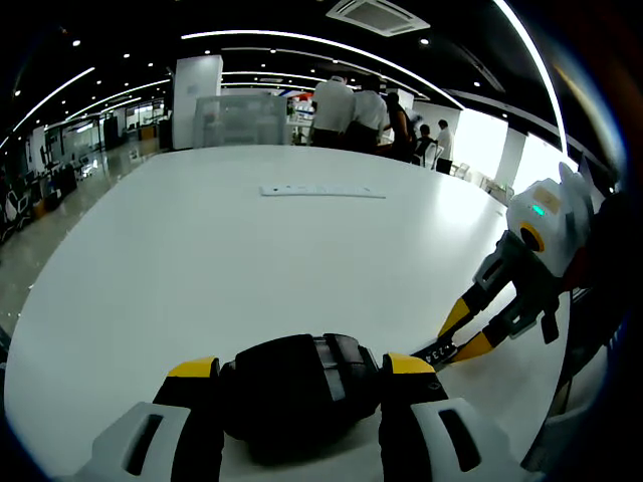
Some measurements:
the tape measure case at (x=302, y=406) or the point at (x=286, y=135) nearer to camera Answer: The tape measure case at (x=302, y=406)
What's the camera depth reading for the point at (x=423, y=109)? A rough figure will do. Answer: ~450 centimetres
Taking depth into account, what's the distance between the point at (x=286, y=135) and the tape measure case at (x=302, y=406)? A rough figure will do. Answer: ~110 centimetres
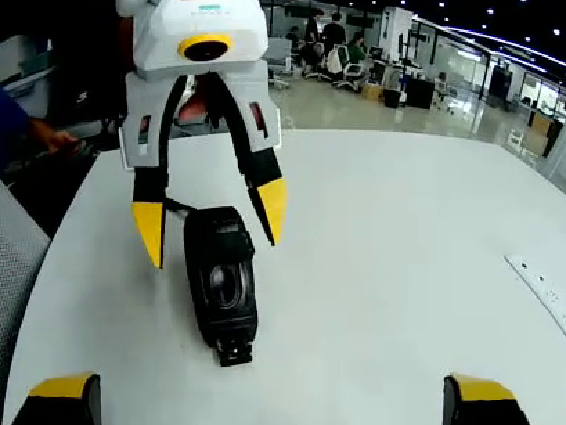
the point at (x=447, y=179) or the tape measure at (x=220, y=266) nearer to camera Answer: The tape measure at (x=220, y=266)
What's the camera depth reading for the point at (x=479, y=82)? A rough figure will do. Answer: ~459 centimetres
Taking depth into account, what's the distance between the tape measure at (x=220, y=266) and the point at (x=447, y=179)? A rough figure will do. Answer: ~48 centimetres
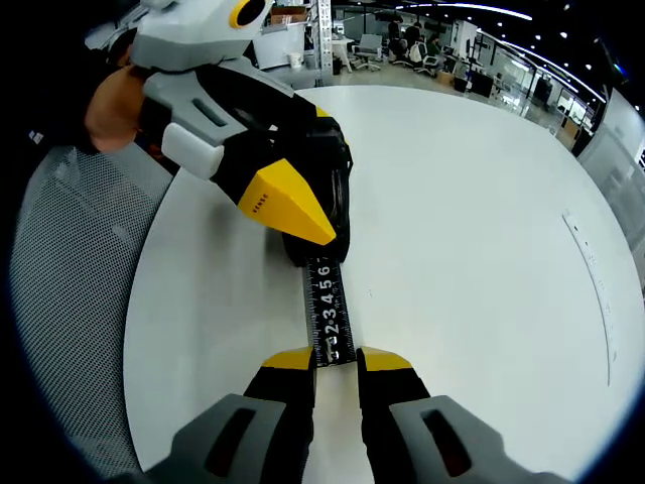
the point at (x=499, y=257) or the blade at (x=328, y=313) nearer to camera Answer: The blade at (x=328, y=313)
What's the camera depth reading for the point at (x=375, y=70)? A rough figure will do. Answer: ~312 centimetres
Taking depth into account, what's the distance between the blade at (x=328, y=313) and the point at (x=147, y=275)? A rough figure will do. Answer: ~19 centimetres
